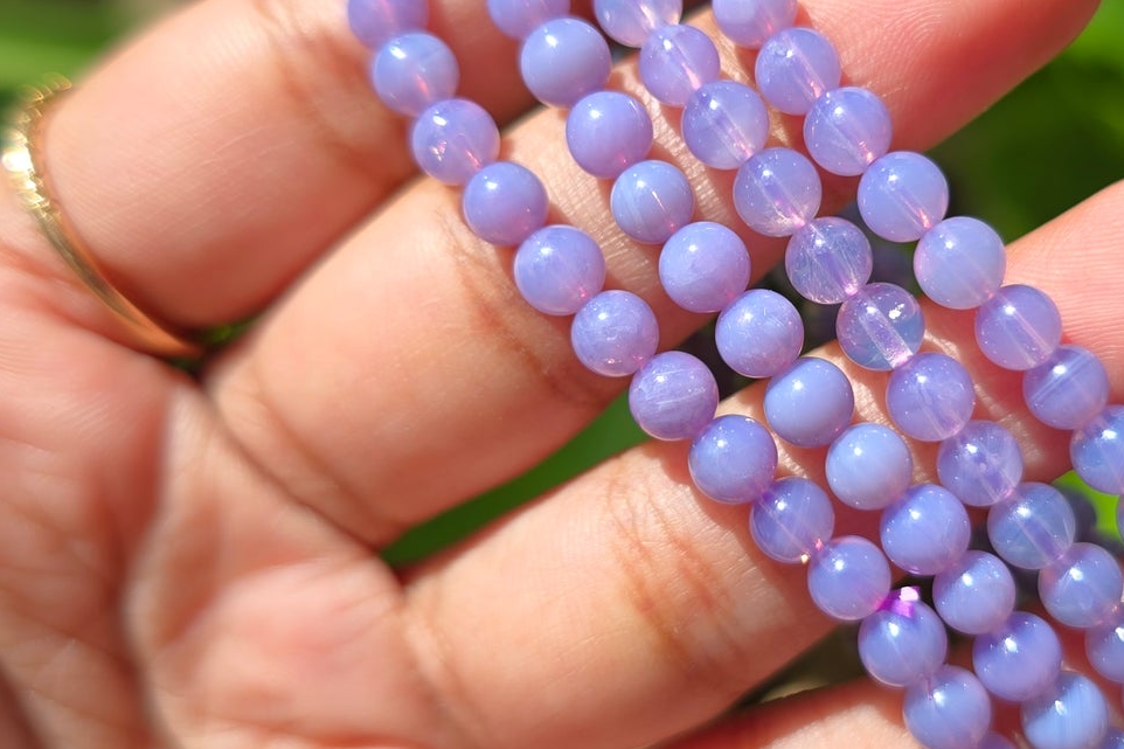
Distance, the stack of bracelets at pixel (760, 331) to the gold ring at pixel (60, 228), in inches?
2.1 in
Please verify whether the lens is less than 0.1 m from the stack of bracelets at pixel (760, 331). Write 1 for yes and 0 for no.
0
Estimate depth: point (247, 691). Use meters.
0.171 m
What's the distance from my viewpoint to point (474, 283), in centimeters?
16.3 cm
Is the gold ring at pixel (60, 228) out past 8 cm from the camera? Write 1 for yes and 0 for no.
1
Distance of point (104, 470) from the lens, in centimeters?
16.5 cm
